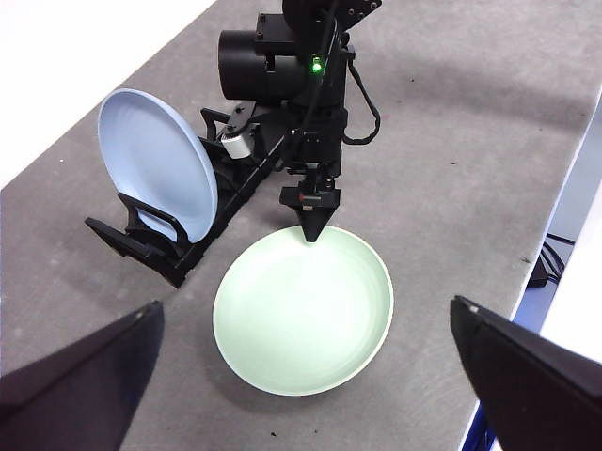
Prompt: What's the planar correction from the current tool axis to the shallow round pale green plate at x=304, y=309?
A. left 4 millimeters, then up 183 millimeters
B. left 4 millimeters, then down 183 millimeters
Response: B. left 4 millimeters, then down 183 millimeters

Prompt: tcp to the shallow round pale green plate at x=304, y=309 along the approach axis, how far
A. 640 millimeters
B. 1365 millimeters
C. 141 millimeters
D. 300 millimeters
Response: D. 300 millimeters

